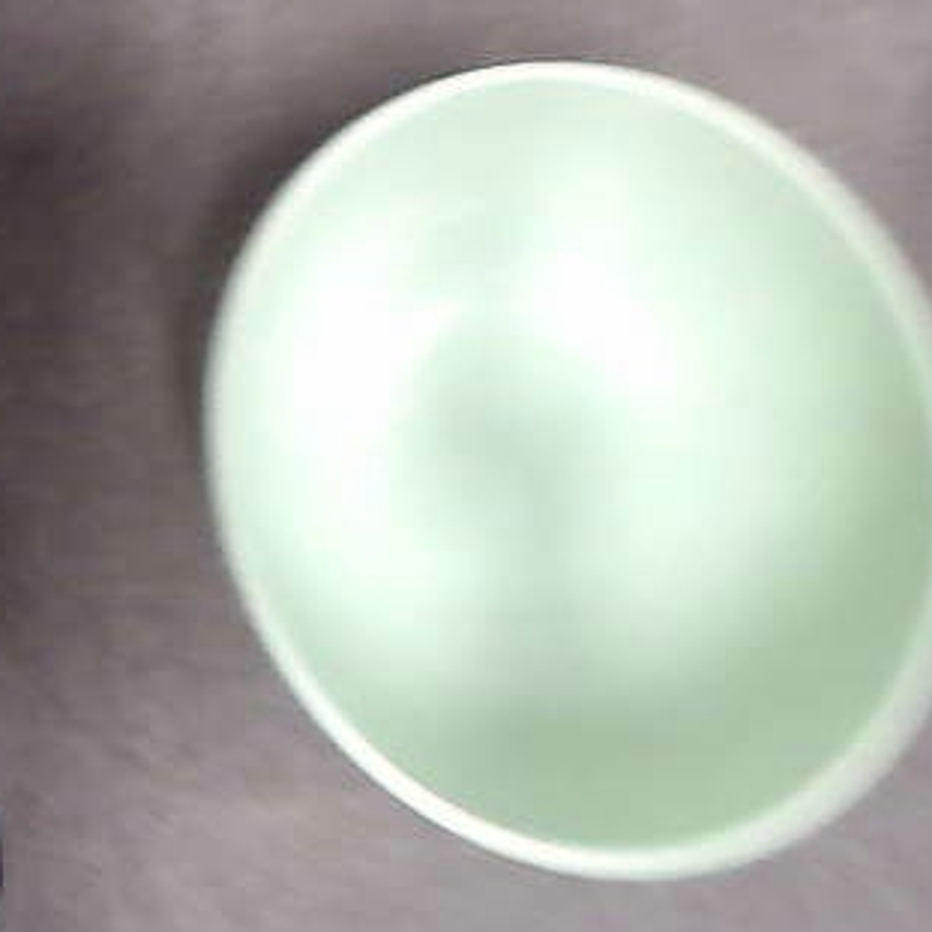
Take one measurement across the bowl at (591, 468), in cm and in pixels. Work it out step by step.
Physical span ≈ 14.1 cm
Opposite edges: (591, 64), (591, 876)
Span in pixels = 876 − 64 = 812 px
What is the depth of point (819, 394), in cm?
27.4
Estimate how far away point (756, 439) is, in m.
0.282
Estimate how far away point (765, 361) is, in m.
0.280
